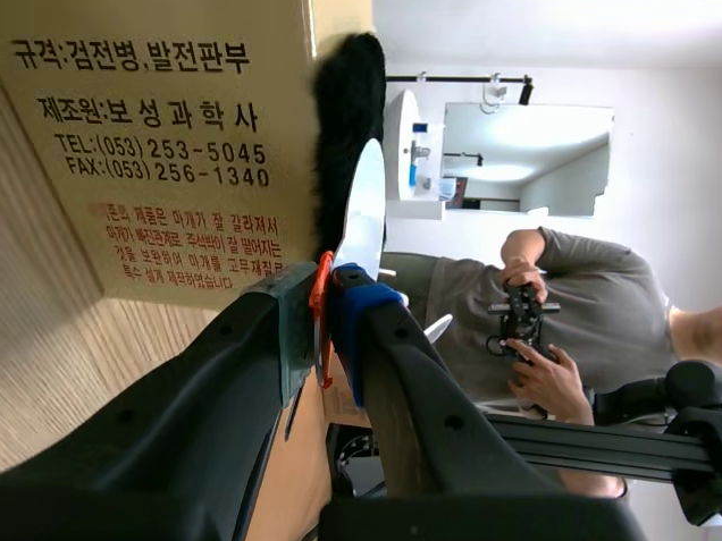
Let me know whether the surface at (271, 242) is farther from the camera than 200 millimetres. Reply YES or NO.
NO

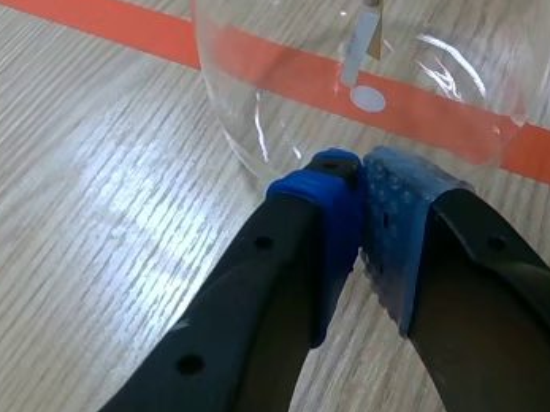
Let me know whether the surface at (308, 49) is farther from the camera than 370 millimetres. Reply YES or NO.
NO

